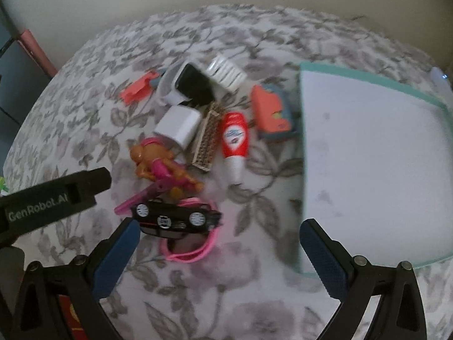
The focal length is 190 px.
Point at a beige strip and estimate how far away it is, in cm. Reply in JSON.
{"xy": [207, 142], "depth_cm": 19.7}
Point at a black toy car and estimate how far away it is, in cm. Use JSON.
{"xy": [174, 219], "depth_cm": 13.7}
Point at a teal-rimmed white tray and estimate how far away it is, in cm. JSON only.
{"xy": [371, 149], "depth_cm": 16.7}
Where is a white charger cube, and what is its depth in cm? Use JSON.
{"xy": [179, 125], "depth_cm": 20.1}
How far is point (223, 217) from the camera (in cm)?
17.7
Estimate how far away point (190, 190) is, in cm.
19.4
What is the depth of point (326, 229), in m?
0.149
